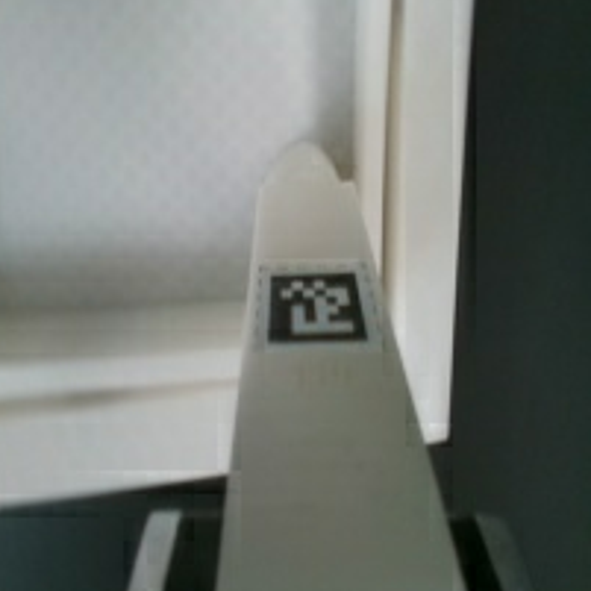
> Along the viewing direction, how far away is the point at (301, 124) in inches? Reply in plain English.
From the lens, the point at (301, 124) is about 6.9 inches away.
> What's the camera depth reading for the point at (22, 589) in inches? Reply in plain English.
The point at (22, 589) has a depth from the camera of 8.6 inches.
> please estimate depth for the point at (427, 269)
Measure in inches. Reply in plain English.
The point at (427, 269) is at a depth of 6.4 inches.
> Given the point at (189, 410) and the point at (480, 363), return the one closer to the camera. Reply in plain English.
Comparing how far the point at (189, 410) and the point at (480, 363) are from the camera, the nearer is the point at (189, 410).
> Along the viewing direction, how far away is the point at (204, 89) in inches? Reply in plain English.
The point at (204, 89) is at a depth of 6.8 inches.
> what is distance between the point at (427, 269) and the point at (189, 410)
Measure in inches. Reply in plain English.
The distance separating the point at (427, 269) and the point at (189, 410) is roughly 3.6 inches.
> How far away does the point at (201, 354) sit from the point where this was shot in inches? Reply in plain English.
The point at (201, 354) sits 6.8 inches from the camera.
